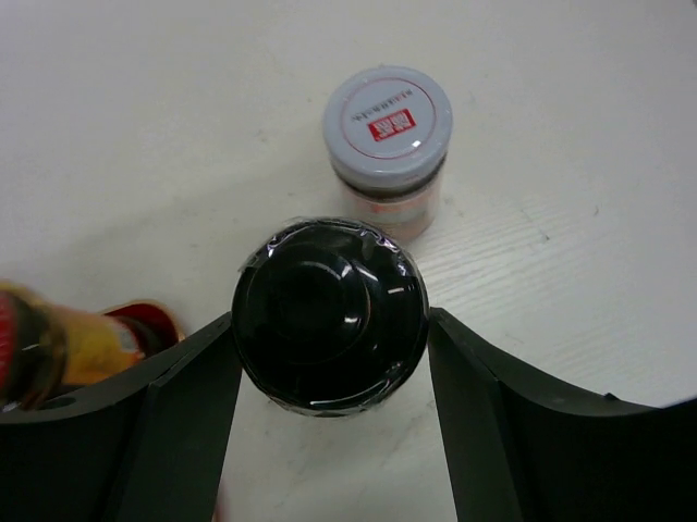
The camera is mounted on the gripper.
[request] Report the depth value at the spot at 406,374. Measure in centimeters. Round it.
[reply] 12 cm
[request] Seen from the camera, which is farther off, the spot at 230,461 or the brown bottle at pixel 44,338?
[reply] the spot at 230,461
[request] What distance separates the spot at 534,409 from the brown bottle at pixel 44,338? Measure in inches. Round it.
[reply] 7 in
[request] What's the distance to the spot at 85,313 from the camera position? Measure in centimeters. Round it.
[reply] 21 cm
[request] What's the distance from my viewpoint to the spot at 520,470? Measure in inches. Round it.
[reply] 3 in
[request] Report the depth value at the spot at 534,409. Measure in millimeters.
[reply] 64 mm
